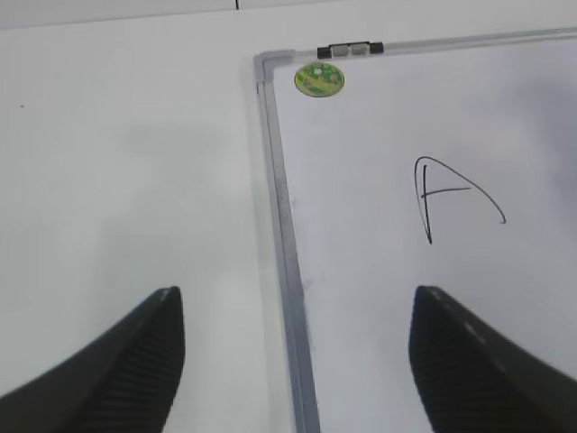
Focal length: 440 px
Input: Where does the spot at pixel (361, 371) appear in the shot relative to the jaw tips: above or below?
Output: In the shot, the spot at pixel (361, 371) is below the jaw tips.
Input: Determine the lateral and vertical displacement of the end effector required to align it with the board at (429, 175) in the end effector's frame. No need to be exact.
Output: Move 12 cm right and 5 cm down.
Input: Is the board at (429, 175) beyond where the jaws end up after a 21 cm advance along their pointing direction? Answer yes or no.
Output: yes
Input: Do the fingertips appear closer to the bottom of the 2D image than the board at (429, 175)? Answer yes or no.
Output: Yes.
